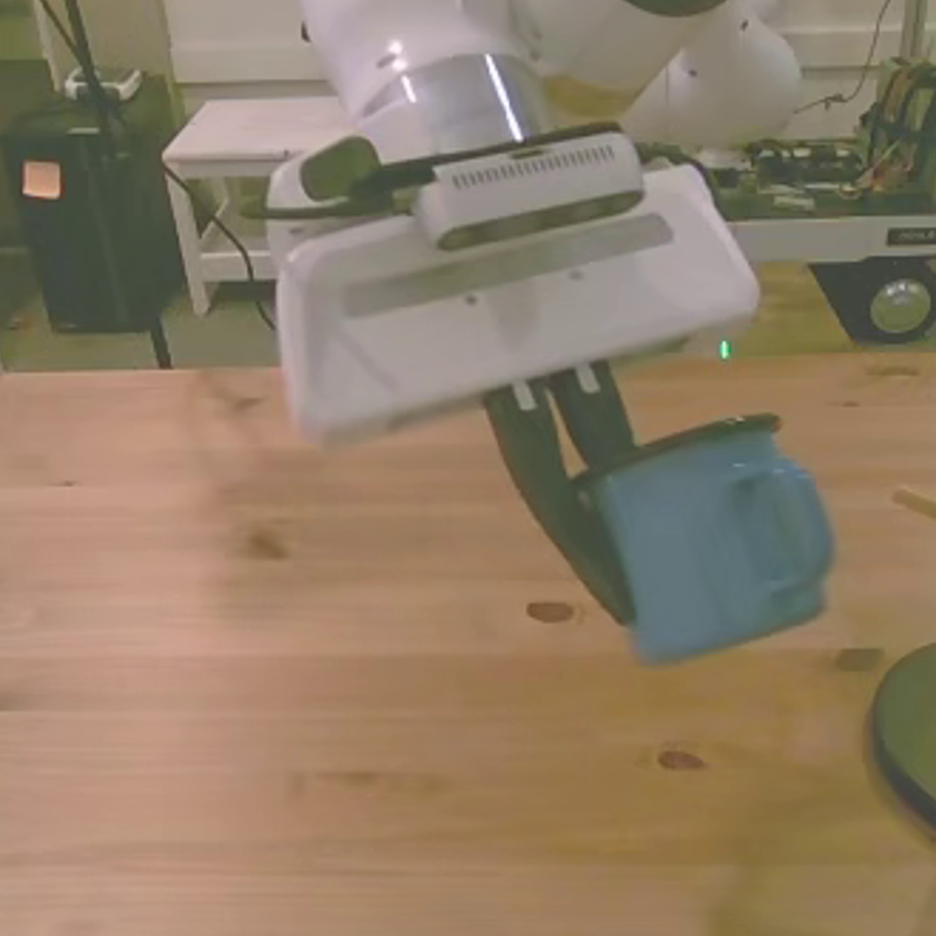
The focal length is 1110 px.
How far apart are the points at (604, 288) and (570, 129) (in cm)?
12.4
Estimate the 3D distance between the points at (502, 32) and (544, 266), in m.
0.103
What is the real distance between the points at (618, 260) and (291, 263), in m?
0.134
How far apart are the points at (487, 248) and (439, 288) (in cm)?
2.9
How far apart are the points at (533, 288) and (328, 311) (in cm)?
8.3
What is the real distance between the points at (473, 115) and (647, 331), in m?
0.111
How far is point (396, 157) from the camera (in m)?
0.435
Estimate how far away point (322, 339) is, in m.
0.424
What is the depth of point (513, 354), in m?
0.439
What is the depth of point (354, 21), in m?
0.460
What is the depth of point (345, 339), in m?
0.427
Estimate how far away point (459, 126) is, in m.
0.438
